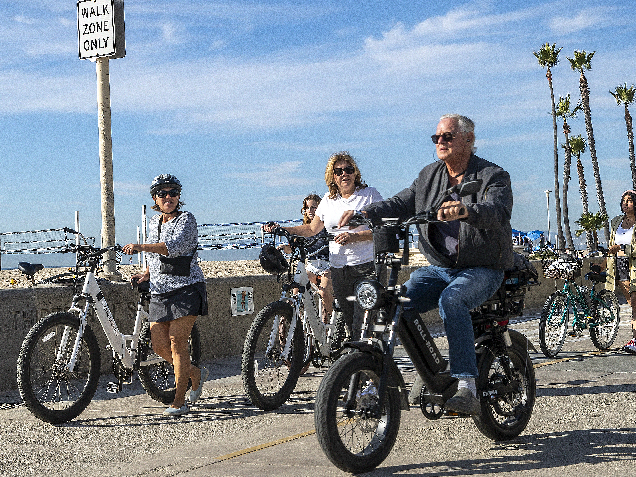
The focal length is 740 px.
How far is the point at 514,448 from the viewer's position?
14.8 feet

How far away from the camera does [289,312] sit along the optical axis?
5927 mm

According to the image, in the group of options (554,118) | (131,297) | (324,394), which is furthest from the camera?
(554,118)

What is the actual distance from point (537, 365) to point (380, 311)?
4.45 m

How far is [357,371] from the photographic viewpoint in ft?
12.4

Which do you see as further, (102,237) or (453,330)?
(102,237)

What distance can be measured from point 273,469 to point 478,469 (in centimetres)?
113

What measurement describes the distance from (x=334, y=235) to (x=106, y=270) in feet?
13.2

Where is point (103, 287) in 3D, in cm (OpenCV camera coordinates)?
(-219, 50, 758)

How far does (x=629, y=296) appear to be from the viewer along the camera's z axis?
886cm

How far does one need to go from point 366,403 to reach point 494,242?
1.22 metres

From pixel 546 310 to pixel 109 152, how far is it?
560 centimetres

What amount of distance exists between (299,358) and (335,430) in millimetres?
2293

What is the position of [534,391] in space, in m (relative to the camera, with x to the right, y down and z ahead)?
(1.42, 1.00, 4.83)

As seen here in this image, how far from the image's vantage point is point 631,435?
4703mm

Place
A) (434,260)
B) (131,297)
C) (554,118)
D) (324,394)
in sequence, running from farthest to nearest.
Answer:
(554,118)
(131,297)
(434,260)
(324,394)

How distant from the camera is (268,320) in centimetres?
575

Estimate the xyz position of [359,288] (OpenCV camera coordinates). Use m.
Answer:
(0.22, 0.27, 3.96)

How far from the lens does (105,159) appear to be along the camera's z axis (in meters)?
9.16

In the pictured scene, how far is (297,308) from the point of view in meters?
6.07

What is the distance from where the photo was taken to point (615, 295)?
30.2 ft

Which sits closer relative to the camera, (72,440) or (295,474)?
(295,474)

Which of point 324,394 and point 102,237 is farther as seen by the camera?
point 102,237
